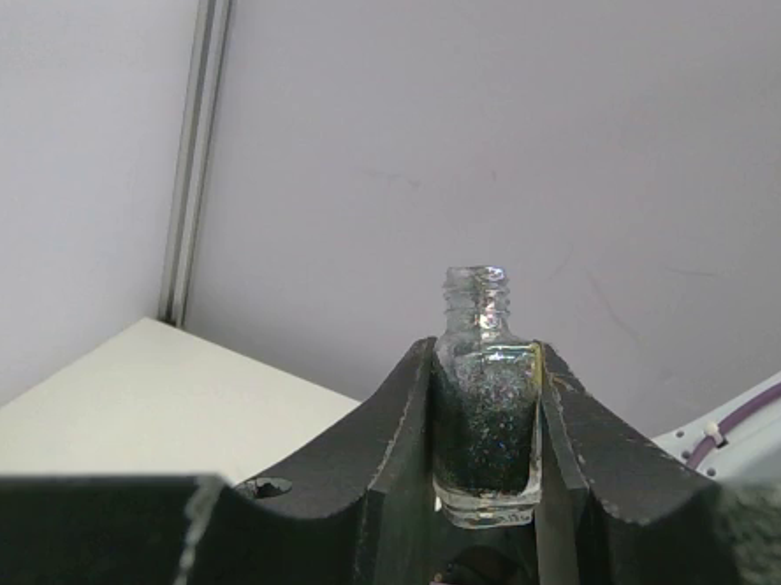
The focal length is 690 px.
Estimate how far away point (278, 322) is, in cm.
95.5
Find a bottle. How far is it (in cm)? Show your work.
Location: (486, 369)
Edge pixels: (485, 266), (485, 526)
Span in pixels = 526 - 266 = 260 px
True span: about 5.0 cm
Depth = focal length * true span / span in pixels = 690 * 5.0 / 260 = 13.3 cm
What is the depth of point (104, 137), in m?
0.714
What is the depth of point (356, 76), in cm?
80.4
